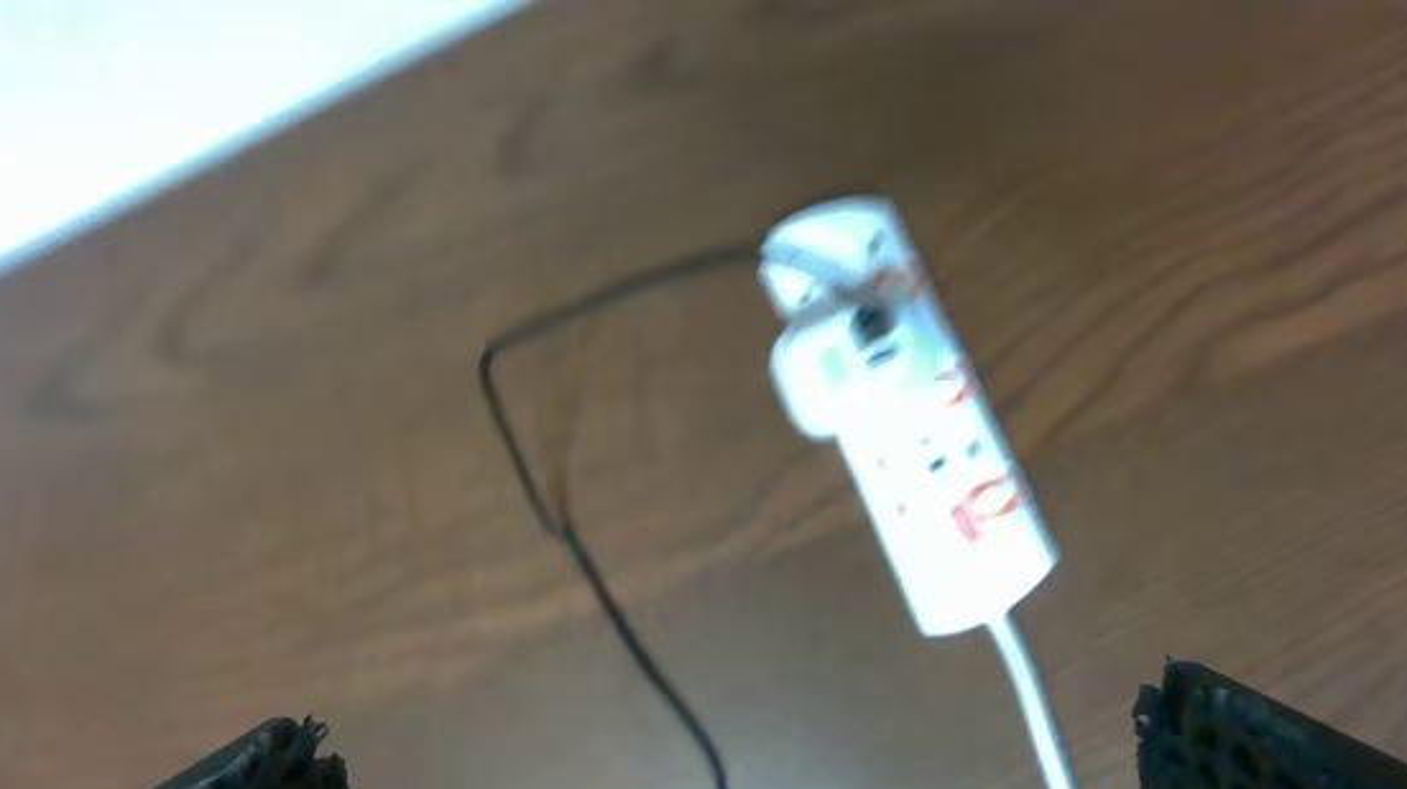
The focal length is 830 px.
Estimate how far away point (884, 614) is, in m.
0.393
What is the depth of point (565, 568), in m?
0.429
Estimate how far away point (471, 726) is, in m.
0.428
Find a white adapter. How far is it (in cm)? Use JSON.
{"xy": [877, 384], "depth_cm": 35.1}
